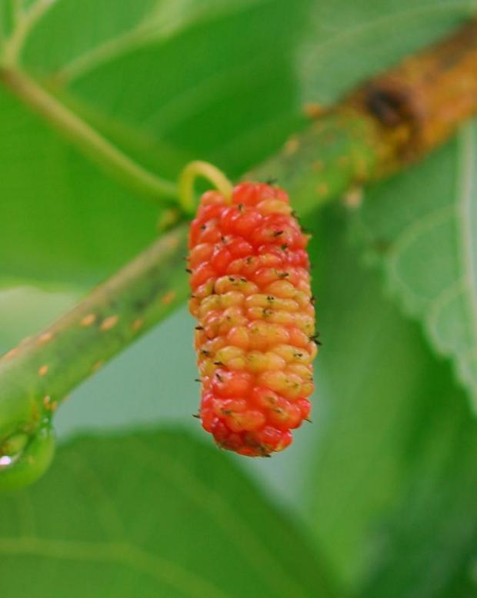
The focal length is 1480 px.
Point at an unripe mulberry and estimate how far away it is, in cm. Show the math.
Location: (252, 317)
Edge pixels: (245, 183), (259, 455)
Size in pixels = sqrt((259 - 245)^2 + (455 - 183)^2) = 272 px
Actual size ≈ 2.3 cm
Distance = focal length * actual size / size in pixels = 1480 * 2.3 / 272 = 12.5 cm
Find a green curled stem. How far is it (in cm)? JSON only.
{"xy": [205, 174], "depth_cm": 14.1}
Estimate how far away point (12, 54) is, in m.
0.171
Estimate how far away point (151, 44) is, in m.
0.186
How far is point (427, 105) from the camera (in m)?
0.173
